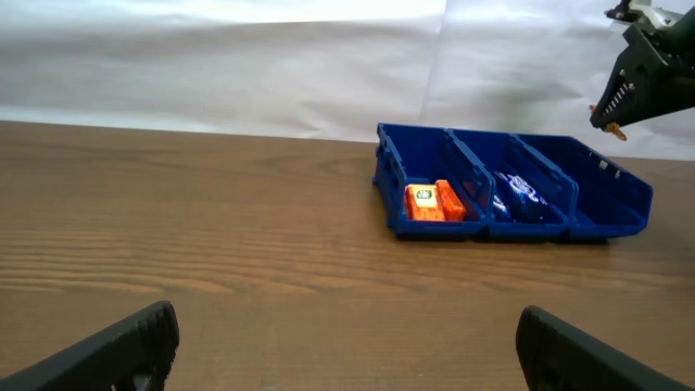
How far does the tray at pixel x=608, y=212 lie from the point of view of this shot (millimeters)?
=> 440
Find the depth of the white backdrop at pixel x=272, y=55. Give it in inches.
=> 20.8
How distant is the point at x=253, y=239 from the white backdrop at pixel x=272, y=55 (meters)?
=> 0.300
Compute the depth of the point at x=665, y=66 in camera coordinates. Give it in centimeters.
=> 30.9
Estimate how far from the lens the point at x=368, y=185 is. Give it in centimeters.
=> 49.4
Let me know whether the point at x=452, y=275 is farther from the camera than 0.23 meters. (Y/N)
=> Y
